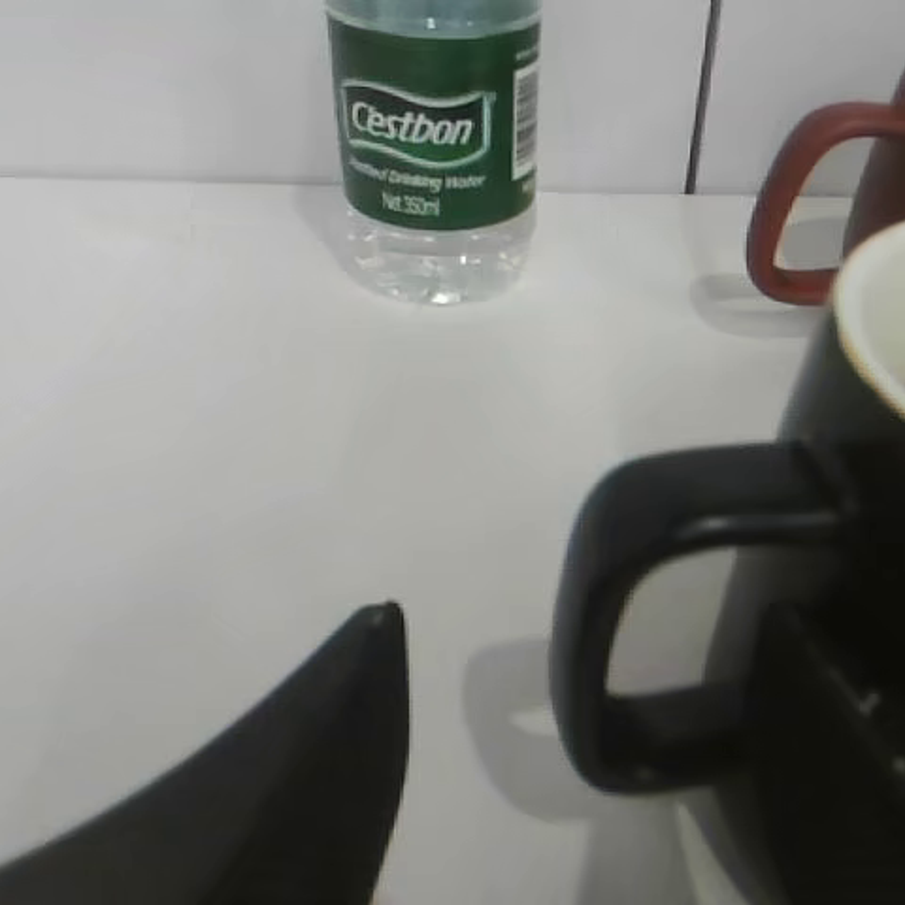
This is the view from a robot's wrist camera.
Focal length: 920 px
Approach-axis distance from fingertips to the bottle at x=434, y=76, please. Use centimeters.
Answer:
15.7
Which way to the bottle from the tool tip, left or right?
Answer:
left
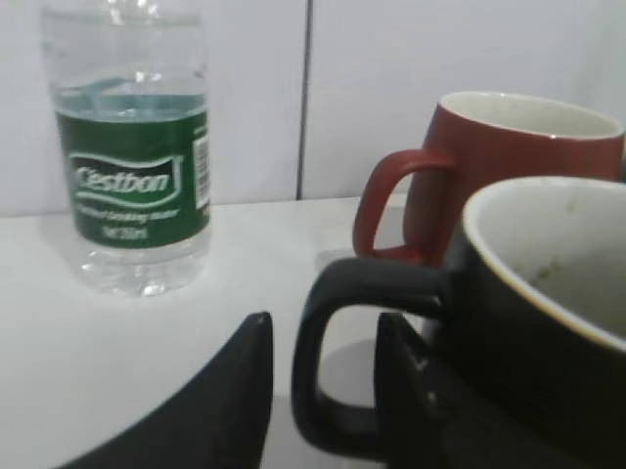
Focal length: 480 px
Approach-axis distance from fingertips to the bottle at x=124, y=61, please. Use centimeters.
Answer:
8.2
Which way to the bottle from the tool tip, left or right?
Answer:
left
